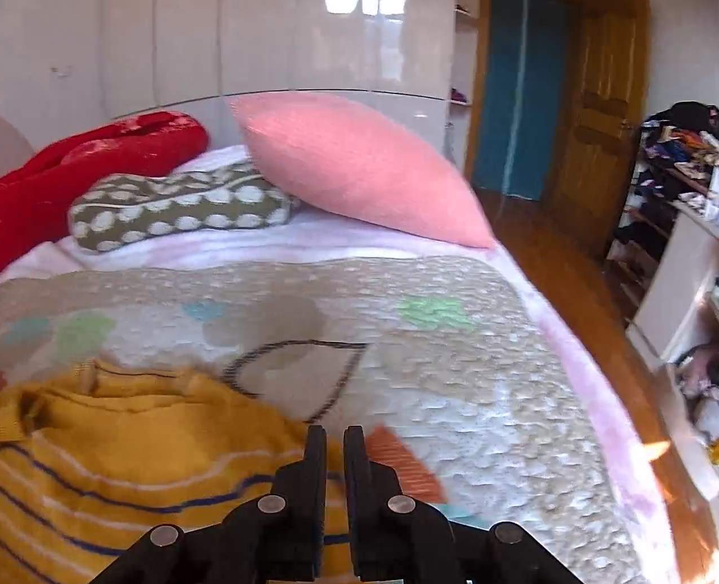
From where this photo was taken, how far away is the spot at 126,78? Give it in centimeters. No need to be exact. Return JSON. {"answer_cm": 154}
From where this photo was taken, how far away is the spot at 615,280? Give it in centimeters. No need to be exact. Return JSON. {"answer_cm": 172}
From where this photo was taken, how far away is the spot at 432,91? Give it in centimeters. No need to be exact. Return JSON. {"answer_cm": 171}
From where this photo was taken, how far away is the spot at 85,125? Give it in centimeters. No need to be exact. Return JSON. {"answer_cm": 149}
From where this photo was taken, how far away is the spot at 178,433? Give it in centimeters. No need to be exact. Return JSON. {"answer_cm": 20}
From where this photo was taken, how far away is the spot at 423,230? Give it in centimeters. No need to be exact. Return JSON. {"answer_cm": 53}
